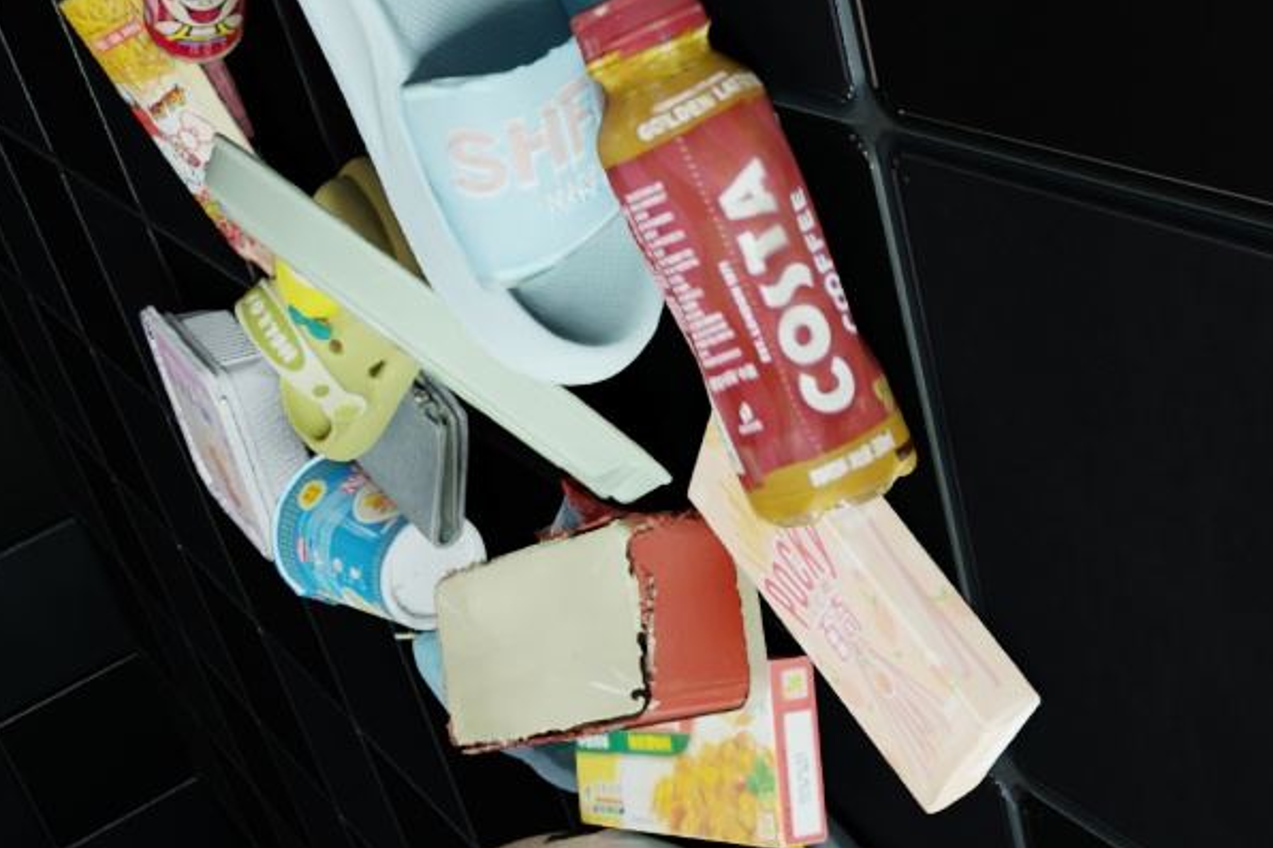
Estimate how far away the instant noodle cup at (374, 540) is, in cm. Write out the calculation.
Endpoints: (295, 474), (475, 564)
True size ≈ 11.8 cm
Apparent size = √((475 - 295)² + (564 - 474)²) = 201 px
Focal length ≈ 1960 px
Depth = focal length × true size / apparent size = 1960 × 11.8 / 201 = 115.1 cm
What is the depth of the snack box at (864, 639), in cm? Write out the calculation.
Endpoints: (712, 414), (985, 775)
True size ≈ 16.3 cm
Apparent size = √((985 - 712)² + (775 - 414)²) = 453 px
Depth = focal length × true size / apparent size = 1960 × 16.3 / 453 = 70.5 cm
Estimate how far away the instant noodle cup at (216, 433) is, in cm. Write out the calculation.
Endpoints: (150, 307), (267, 559)
True size ≈ 20.0 cm
Apparent size = √((267 - 150)² + (559 - 307)²) = 278 px
Depth = focal length × true size / apparent size = 1960 × 20.0 / 278 = 141.0 cm
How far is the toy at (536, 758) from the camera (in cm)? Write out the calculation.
Endpoints: (401, 639), (577, 777)
True size ≈ 12.9 cm
Apparent size = √((577 - 401)² + (777 - 639)²) = 224 px
Depth = focal length × true size / apparent size = 1960 × 12.9 / 224 = 112.9 cm
